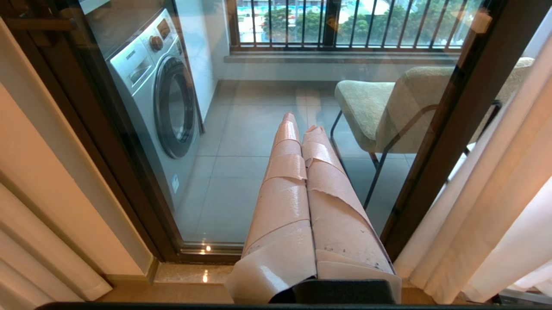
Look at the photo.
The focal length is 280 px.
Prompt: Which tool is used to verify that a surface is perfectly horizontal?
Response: A spirit level

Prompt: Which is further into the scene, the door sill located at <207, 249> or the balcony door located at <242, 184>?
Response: The door sill

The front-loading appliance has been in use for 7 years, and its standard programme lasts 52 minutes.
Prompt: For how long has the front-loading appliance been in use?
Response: 7 years

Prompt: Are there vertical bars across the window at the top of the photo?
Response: Yes, there are.

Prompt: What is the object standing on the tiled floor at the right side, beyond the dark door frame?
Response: It is a chair with a light-coloured seat and dark, slender legs.

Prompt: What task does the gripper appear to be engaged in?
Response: The gripper appears to be approaching a glass door that leads to a balcony area.

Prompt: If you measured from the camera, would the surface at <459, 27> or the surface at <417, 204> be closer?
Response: The surface at <459, 27>

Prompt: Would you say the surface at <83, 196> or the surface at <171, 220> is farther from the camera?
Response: The surface at <171, 220>

